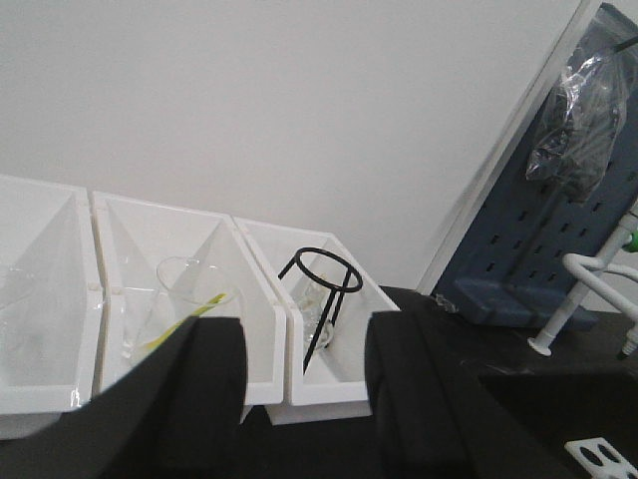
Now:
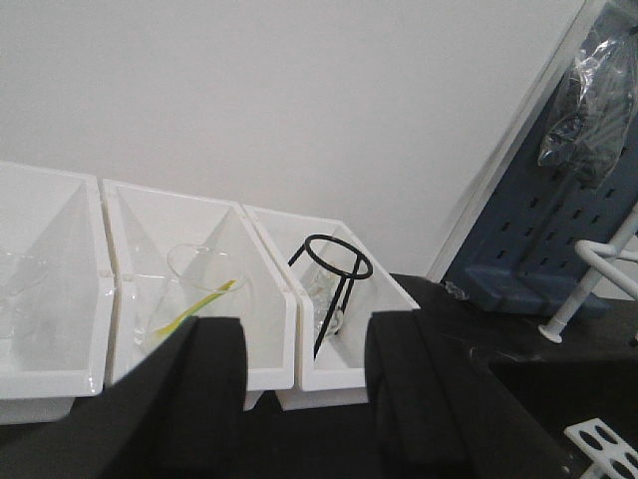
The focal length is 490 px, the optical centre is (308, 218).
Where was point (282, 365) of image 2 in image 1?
[272, 380]
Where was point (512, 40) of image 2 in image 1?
[500, 56]
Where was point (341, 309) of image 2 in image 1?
[331, 322]
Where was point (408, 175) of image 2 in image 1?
[398, 188]
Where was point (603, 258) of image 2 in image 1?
[591, 272]
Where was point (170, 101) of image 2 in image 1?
[162, 114]
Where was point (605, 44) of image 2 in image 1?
[591, 61]
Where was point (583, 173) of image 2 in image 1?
[570, 187]
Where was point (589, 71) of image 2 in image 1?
[575, 87]
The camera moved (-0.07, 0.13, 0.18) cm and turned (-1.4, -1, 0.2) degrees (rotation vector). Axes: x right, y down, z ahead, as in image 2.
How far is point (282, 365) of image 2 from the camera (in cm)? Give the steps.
Match in image 1: (272, 380)
Lens distortion: small
Corrected for the turn = (272, 380) rotated by (1.4, 1, -0.2) degrees = (281, 367)
Disparity in y = 367 - 365 = 2 px, too small to triangulate
Depth by eye ≈ 42.8 cm
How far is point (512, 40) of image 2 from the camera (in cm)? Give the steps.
Match in image 1: (500, 56)
Lens distortion: small
Corrected for the turn = (500, 56) rotated by (1.4, 1, -0.2) degrees = (511, 41)
Disparity in x = 511 - 512 = -1 px, too small to triangulate
Depth by eye ≈ 73.7 cm
